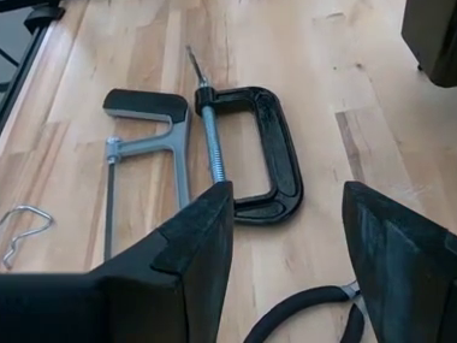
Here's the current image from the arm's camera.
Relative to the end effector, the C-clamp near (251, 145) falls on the left.
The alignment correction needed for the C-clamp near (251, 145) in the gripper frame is 1.3 centimeters left and 8.5 centimeters down.
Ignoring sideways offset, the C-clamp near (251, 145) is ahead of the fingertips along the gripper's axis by 23.9 centimeters.
